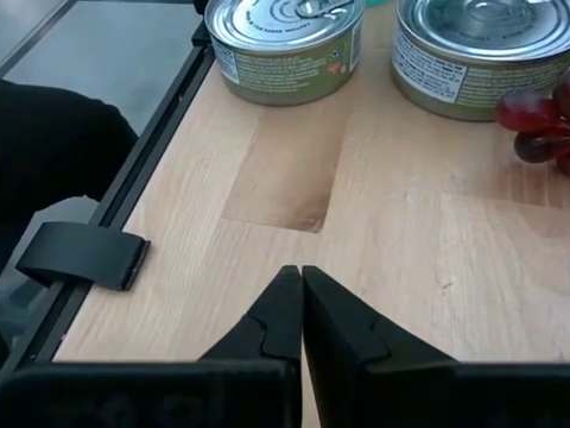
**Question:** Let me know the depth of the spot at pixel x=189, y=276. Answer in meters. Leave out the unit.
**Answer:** 0.162

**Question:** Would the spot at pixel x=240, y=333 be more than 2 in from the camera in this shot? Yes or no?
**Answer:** Yes.

